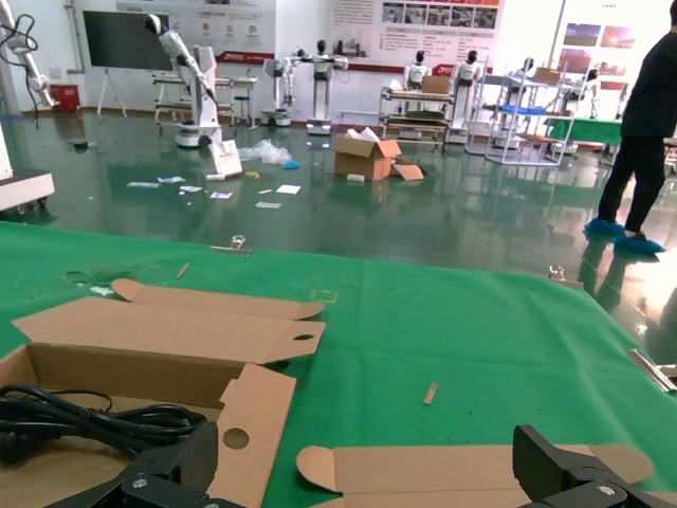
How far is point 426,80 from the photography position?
17.176 feet

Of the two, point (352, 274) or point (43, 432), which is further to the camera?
point (352, 274)

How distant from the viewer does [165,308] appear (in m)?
0.538

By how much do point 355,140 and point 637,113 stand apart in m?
2.269

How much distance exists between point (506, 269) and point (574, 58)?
4015mm

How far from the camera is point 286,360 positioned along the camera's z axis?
0.457 m

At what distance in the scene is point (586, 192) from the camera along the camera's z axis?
4.216 metres

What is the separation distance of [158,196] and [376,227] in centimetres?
176.5

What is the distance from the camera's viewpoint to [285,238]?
2765 mm

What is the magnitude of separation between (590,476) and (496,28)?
6153 mm

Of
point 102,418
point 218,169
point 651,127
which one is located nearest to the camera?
point 102,418

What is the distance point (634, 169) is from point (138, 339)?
3.329 m

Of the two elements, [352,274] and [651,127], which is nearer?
[352,274]

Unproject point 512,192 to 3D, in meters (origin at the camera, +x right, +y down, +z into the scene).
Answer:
(1.677, -0.631, 4.033)

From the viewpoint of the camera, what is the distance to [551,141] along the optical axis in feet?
16.576

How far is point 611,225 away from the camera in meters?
3.141

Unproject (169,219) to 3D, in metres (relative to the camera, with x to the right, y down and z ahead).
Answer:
(-1.210, -0.263, 2.926)

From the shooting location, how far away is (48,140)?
4594 millimetres

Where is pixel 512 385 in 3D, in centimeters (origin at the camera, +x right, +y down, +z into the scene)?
(19.5, 14.7, 46.8)

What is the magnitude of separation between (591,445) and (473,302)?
27.2 centimetres

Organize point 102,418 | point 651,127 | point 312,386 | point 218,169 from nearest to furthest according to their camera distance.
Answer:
point 102,418, point 312,386, point 651,127, point 218,169

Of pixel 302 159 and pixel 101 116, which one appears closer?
pixel 302 159

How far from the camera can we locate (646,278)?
249.0cm
